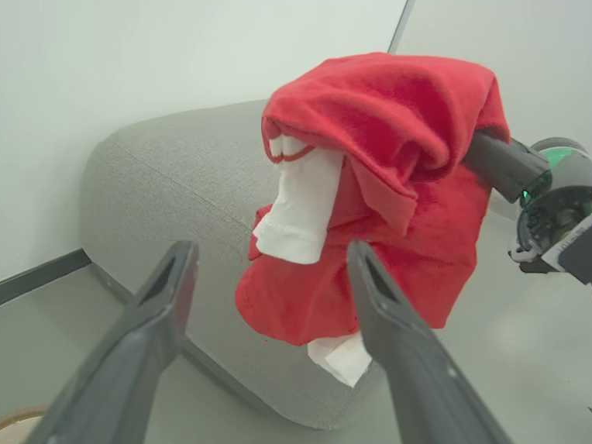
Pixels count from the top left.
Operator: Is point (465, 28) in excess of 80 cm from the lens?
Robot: Yes.
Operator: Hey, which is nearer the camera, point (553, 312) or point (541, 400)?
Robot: Point (541, 400).
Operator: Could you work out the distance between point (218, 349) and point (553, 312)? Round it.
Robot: 108 cm.
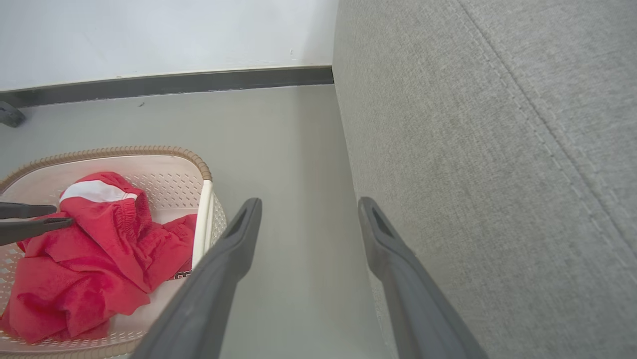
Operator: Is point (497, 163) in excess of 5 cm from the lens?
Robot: Yes.
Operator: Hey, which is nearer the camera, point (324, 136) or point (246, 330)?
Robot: Point (246, 330).
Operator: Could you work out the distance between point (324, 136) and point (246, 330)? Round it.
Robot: 38 cm.
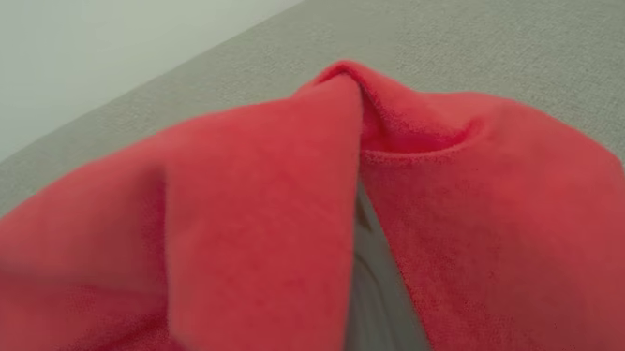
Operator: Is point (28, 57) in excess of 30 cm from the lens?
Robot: Yes.
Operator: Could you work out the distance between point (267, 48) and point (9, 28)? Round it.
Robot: 23 cm.
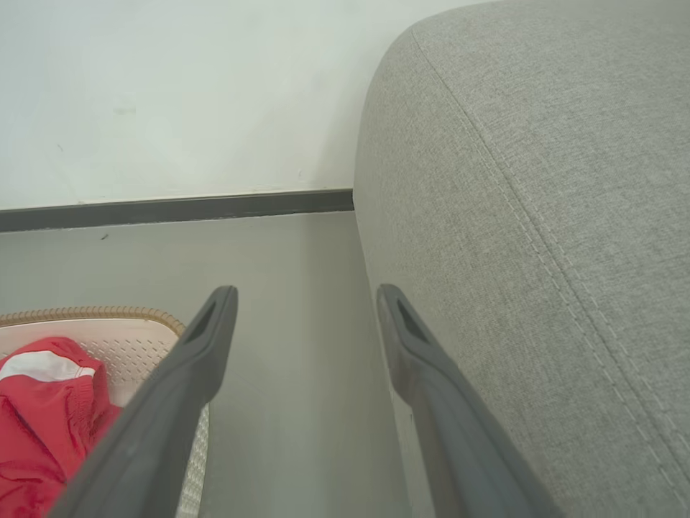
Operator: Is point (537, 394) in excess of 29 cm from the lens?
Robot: No.
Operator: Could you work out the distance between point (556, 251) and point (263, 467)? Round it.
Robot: 38 cm.
